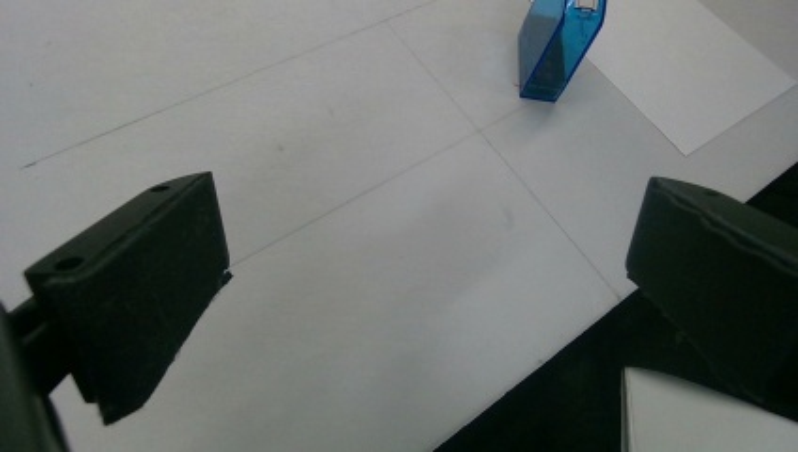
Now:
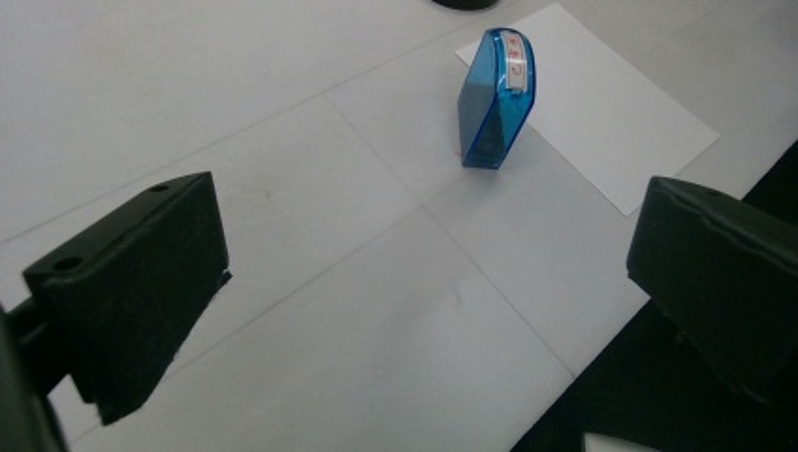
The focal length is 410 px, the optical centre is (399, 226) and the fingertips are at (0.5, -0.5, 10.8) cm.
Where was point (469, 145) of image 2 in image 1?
[528, 75]
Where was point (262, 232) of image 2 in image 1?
[325, 144]
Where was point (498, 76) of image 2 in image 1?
[567, 2]
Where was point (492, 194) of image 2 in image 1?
[548, 126]
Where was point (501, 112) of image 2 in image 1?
[566, 35]
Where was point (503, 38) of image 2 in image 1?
out of view
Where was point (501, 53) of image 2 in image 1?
out of view
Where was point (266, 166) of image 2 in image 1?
[329, 85]
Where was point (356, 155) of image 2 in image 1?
[416, 80]
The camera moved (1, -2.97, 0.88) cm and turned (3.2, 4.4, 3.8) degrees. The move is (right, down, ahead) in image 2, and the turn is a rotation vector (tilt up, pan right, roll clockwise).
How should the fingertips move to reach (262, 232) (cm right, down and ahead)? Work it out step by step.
Same point in image 1: (325, 144)
Lens distortion: small
Corrected for the turn = (325, 144) rotated by (-3.2, -4.4, -3.8) degrees = (288, 173)
Parallax in y = 173 − 232 = -59 px
Pixels from centre = 173 − 226 = -53 px
Depth = (focal length × move down − pixels from centre × move ahead) ÷ parallax = (410 × (-2.97) − (-53) × 0.88) ÷ (-59) = (-1217.7 − (-46.64)) ÷ (-59) = -1171.06 ÷ (-59) = 19.8 cm
Right of the camera = (x − centre x) × depth ÷ focal length = (262 − 399) × 19.8 ÷ 410 = -6.6 cm
Down from the camera = (y − centre y) × depth ÷ focal length = (232 − 226) × 19.8 ÷ 410 = 0.3 cm
Offset = (right, down, depth) − fingertips = (-6.6, 0.3, 19.8) − (0.5, -0.5, 10.8) = (-7.1, 0.8, 9.0) cm
Would the fingertips close on that exact spot? no
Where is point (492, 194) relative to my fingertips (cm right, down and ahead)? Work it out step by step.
Same point in image 1: (548, 126)
Lens distortion: small
Corrected for the turn = (548, 126) rotated by (-3.2, -4.4, -3.8) degrees = (506, 144)
Parallax in y = 144 − 194 = -50 px
Pixels from centre = 144 − 226 = -82 px
Depth = (focal length × move down − pixels from centre × move ahead) ÷ parallax = (410 × (-2.97) − (-82) × 0.88) ÷ (-50) = (-1217.7 − (-72.16)) ÷ (-50) = -1145.54 ÷ (-50) = 22.9 cm
Right of the camera = (x − centre x) × depth ÷ focal length = (492 − 399) × 22.9 ÷ 410 = 5.2 cm
Down from the camera = (y − centre y) × depth ÷ focal length = (194 − 226) × 22.9 ÷ 410 = -1.8 cm
Offset = (right, down, depth) − fingertips = (5.2, -1.8, 22.9) − (0.5, -0.5, 10.8) = (4.7, -1.3, 12.1) cm
Would the fingertips close on that exact spot? no
